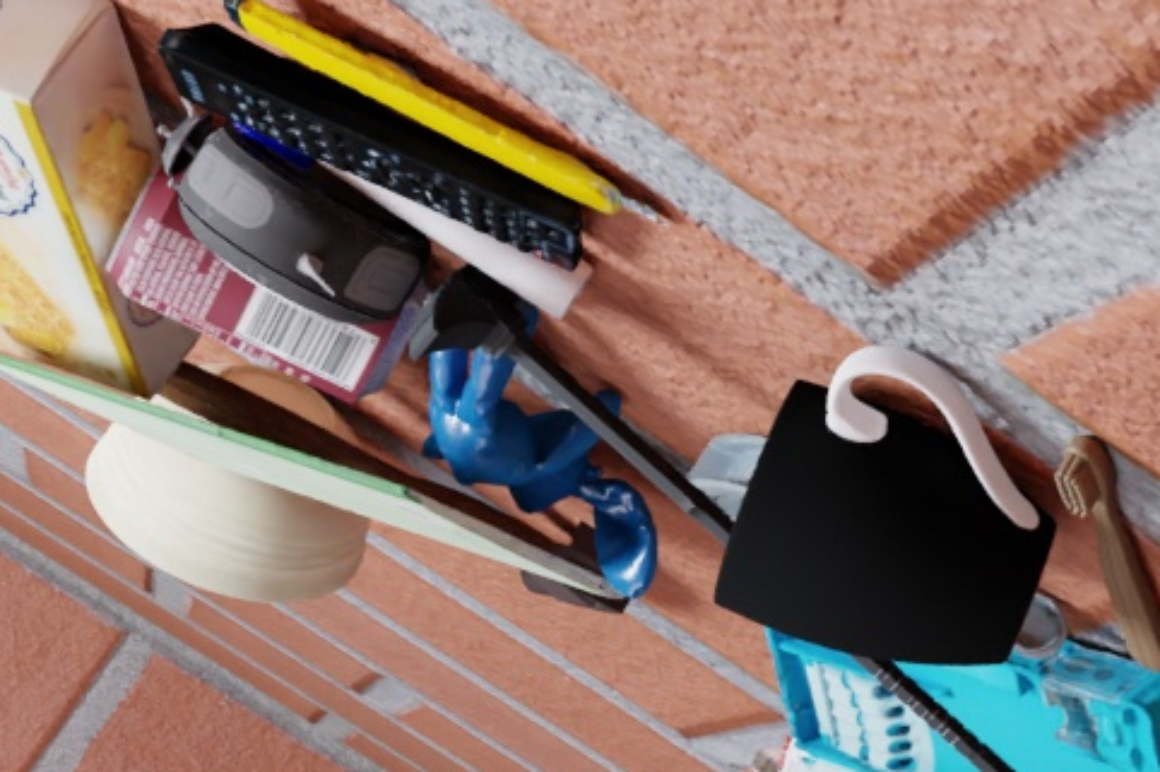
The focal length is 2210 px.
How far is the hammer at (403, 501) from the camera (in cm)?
110.1
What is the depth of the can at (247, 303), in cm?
88.1
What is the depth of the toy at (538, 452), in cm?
92.0
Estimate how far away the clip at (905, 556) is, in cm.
84.1
